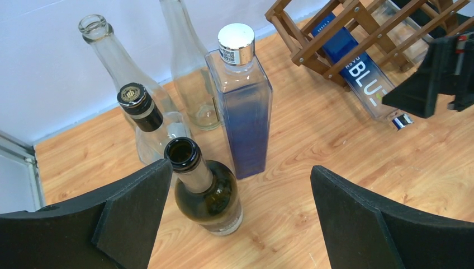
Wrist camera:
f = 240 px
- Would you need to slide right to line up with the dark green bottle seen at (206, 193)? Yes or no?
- No.
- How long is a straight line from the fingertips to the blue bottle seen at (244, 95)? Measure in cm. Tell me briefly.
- roughly 11.6 centimeters
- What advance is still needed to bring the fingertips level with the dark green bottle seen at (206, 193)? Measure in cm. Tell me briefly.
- 3.3 centimeters in the pointing direction.
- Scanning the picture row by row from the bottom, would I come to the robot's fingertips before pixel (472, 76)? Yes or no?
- Yes.
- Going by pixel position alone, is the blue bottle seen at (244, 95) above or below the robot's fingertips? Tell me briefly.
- The blue bottle seen at (244, 95) appears above the robot's fingertips in the image.
